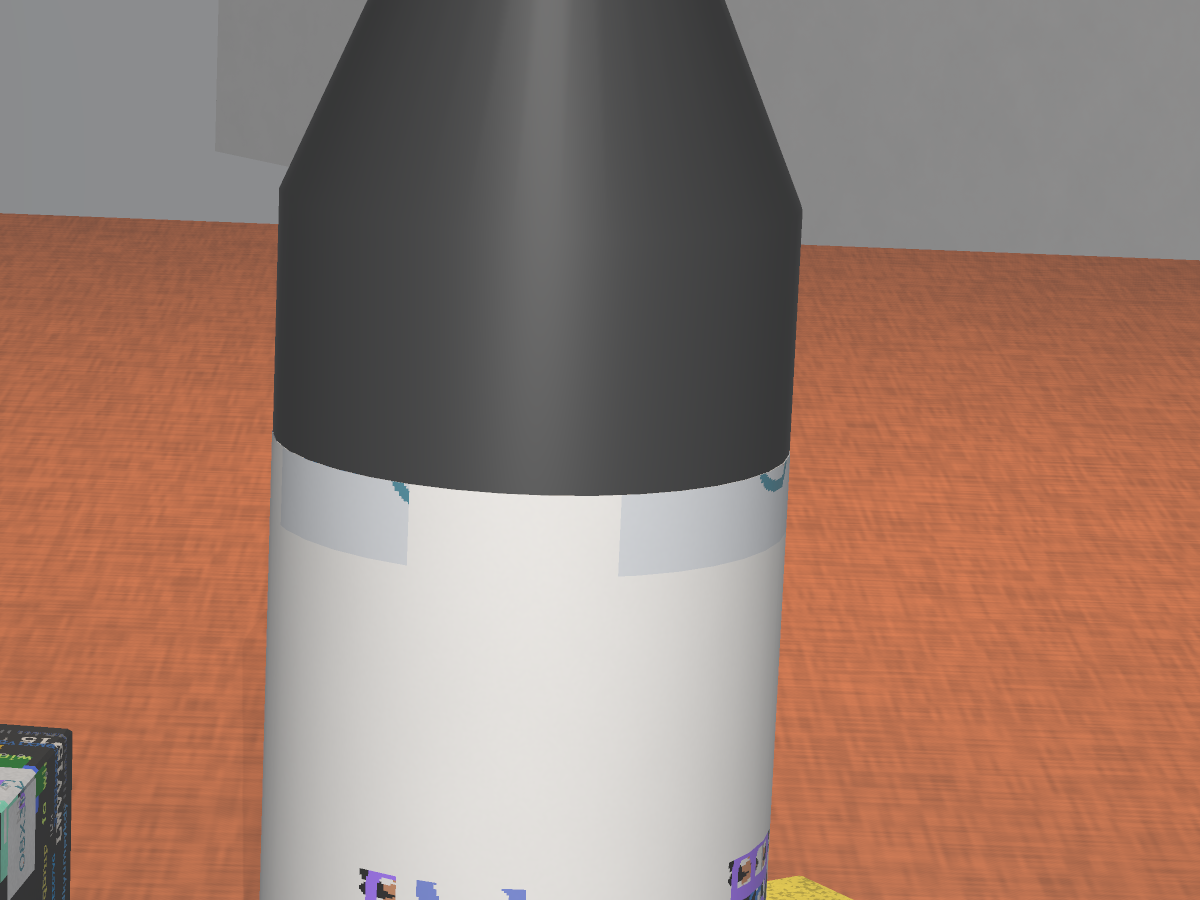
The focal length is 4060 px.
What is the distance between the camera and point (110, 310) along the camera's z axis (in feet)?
4.964

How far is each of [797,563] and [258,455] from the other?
0.200 m

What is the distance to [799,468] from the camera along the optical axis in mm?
1293

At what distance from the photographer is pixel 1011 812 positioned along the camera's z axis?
93.7 cm

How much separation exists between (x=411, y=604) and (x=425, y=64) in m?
0.075

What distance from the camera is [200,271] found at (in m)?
1.605

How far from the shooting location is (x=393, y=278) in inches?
22.01

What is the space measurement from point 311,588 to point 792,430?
78.1cm

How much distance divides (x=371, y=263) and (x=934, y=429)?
0.815 metres

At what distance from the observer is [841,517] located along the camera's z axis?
1.227m

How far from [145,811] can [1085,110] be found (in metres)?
4.103

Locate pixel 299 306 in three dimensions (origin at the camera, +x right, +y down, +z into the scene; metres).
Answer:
(-0.043, -0.020, 0.575)

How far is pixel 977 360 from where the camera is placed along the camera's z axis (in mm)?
1490

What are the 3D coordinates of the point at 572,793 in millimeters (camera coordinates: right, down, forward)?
(-4, 48, 570)

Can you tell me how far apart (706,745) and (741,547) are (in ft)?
0.094

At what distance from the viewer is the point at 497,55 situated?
55.8 cm

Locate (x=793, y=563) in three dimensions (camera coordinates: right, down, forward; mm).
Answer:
(56, 33, 1167)

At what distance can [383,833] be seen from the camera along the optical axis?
0.575 metres
